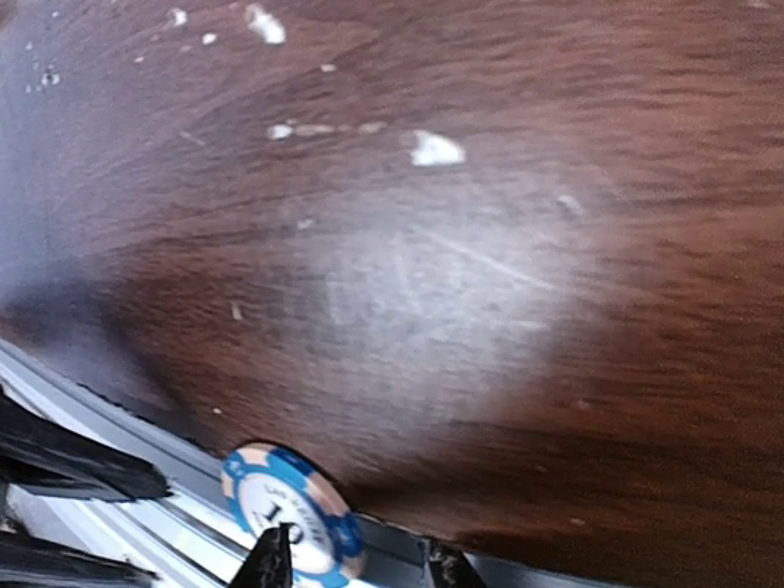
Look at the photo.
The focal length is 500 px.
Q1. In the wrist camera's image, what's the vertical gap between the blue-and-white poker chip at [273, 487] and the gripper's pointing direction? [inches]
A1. In the wrist view, the vertical jog that puts the tool tip in line with the blue-and-white poker chip at [273, 487] is 0.3 inches up.

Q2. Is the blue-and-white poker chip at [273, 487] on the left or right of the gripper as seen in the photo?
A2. Measured against the claw, the blue-and-white poker chip at [273, 487] lies left.

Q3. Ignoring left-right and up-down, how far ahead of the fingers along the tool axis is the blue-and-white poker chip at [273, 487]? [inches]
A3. Along where the gripper points, the separation between its tips and the blue-and-white poker chip at [273, 487] is 0.4 inches.

